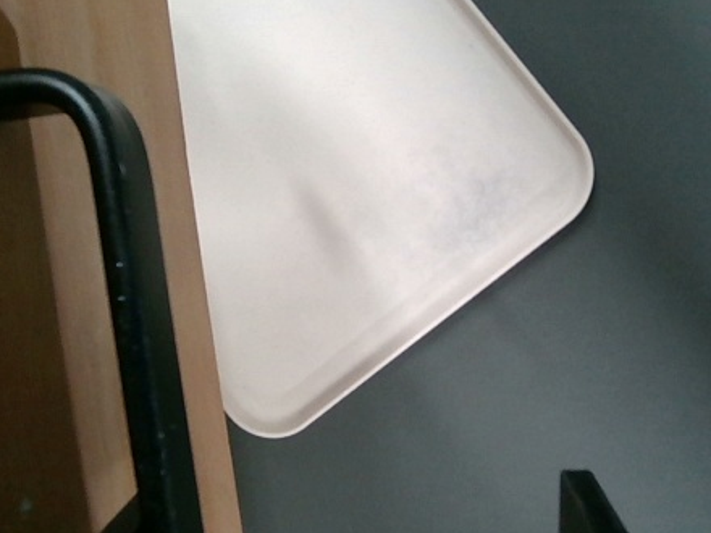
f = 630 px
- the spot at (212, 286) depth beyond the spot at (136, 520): 10.9 in
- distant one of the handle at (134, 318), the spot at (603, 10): the spot at (603, 10)
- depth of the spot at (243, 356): 15.6 in
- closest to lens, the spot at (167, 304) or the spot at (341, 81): the spot at (167, 304)
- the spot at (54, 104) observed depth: 5.0 in
